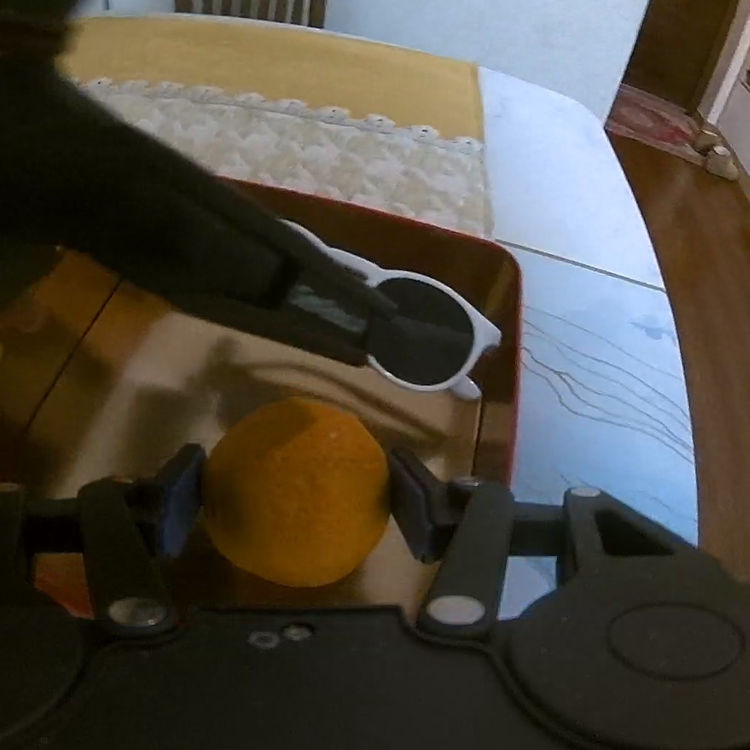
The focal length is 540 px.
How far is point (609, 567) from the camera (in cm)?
6.1
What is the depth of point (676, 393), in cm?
25.0
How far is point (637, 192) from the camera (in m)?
1.68
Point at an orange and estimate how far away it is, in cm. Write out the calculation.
Location: (295, 494)
Edges: (202, 492), (388, 492)
Apparent span = 388 - 202 = 186 px
True span: about 4.5 cm
Distance from the camera = focal length * true span / apparent span = 540 * 4.5 / 186 = 13.1 cm
